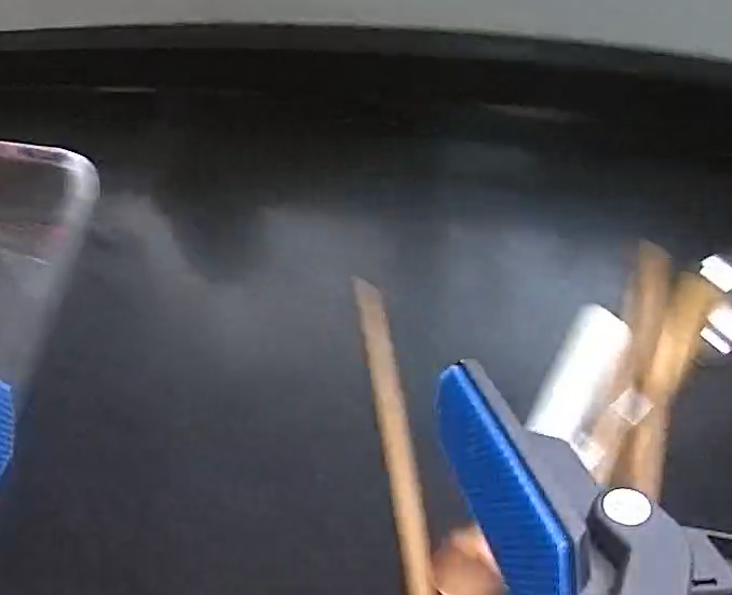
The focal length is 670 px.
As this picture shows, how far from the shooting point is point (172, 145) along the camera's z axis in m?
0.367

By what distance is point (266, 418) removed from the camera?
0.985ft

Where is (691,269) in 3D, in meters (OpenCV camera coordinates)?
(0.170, -0.009, 0.316)

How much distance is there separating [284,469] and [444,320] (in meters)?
0.101

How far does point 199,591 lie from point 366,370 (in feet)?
0.413

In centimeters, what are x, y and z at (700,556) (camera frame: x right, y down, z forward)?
(4.9, 3.8, 8.2)

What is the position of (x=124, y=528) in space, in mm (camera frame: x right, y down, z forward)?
(-106, 110, 281)

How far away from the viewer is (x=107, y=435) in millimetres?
299

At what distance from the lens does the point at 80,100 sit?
387 mm

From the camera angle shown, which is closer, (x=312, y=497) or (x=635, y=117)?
(x=312, y=497)

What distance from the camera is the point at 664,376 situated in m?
0.289

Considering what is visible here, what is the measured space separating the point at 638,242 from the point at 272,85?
0.224 m

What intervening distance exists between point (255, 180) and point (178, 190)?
0.144 ft

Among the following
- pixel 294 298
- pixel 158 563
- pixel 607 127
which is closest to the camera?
pixel 158 563

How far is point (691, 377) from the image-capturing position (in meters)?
0.294

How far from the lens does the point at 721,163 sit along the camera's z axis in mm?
338

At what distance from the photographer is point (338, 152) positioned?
356 mm

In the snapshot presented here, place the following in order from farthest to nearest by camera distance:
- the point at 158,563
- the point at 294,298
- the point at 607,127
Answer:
the point at 607,127, the point at 294,298, the point at 158,563

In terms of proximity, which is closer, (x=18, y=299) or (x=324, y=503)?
(x=324, y=503)

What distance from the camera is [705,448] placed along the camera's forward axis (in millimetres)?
281

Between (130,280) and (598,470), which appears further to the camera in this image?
(130,280)

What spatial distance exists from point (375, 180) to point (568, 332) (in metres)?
0.128

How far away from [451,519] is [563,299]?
116mm
